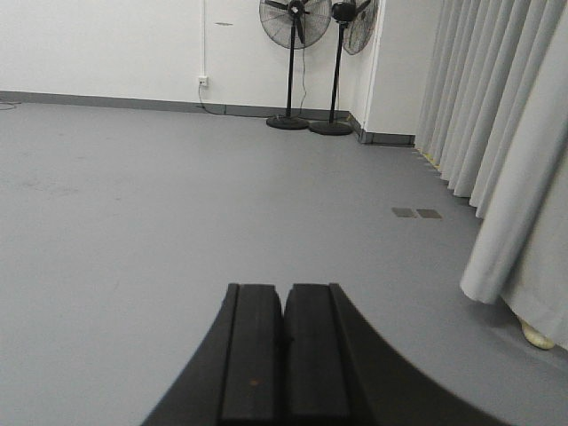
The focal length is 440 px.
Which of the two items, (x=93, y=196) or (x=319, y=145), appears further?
(x=319, y=145)

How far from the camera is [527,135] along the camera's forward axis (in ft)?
4.123

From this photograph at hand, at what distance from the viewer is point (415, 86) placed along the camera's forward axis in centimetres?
330.4

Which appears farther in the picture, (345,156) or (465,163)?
(345,156)

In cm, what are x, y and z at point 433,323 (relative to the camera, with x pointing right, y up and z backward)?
(52.3, -42.9, -152.7)

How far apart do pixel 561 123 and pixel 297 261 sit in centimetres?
105.1

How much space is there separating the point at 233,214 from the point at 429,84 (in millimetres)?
1902

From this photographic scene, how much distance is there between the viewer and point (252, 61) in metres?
3.916

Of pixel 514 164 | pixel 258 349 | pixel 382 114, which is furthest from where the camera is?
pixel 382 114

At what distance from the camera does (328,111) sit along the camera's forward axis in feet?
13.362

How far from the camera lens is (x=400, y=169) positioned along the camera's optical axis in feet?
9.816

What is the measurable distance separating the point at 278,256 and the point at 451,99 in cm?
162.6

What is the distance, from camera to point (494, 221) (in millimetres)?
1390

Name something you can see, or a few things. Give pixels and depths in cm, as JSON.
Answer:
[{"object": "white wall", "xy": [106, 43], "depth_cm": 386.1}]

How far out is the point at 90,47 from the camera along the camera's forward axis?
12.703 feet

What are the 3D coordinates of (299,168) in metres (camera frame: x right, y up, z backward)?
(0.114, 0.208, -2.892)

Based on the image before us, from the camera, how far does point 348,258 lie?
6.183 ft

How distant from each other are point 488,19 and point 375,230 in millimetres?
1226
